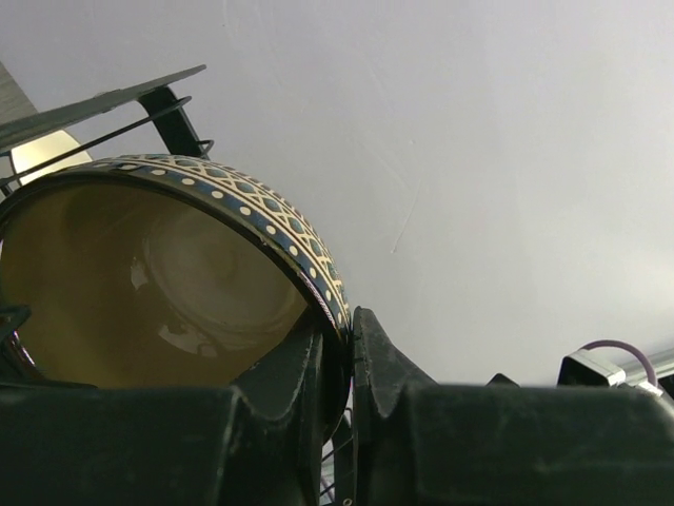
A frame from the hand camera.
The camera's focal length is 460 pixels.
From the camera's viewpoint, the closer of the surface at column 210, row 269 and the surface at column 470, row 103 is the surface at column 210, row 269.
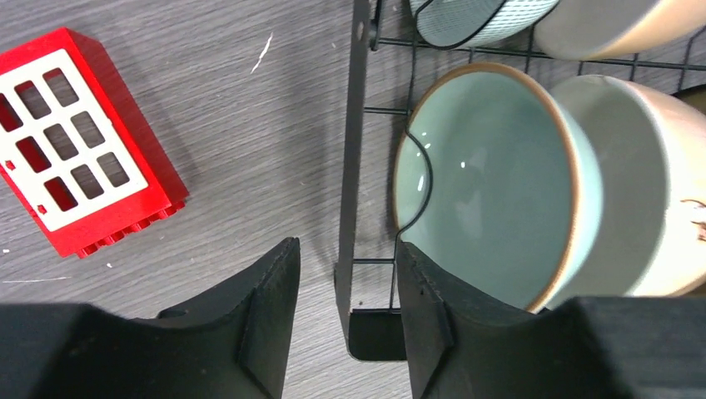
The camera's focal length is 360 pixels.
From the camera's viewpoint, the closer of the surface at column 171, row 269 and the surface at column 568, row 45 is the surface at column 568, row 45.
